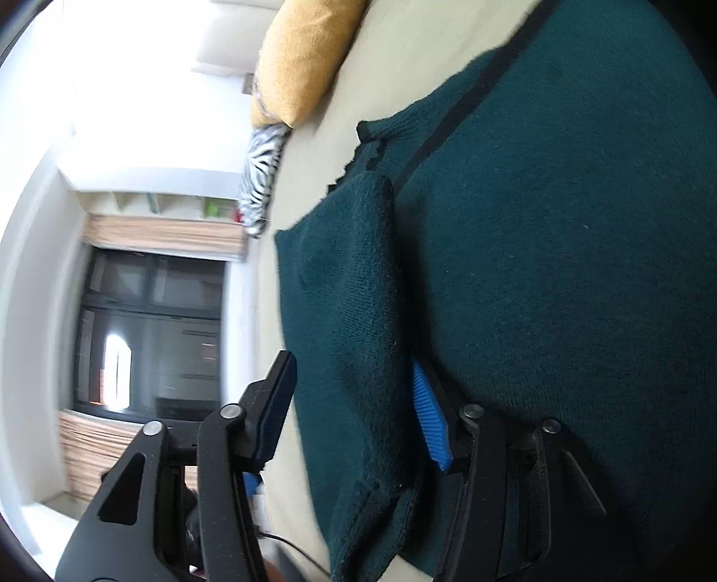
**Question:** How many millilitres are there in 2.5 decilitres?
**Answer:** 250 millilitres

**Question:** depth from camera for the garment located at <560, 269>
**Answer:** 2.7 inches

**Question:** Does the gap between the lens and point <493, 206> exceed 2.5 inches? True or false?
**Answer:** true

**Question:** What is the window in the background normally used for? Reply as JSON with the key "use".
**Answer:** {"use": "letting in light and air"}

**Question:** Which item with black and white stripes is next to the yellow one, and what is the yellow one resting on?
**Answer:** A zebra-striped cushion is next to the yellow one, which rests on a cream-coloured surface.

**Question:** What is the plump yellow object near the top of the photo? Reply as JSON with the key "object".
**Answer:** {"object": "cushion"}

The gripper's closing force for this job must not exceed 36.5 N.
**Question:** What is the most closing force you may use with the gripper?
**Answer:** You may use at most 36.5 N of closing force.

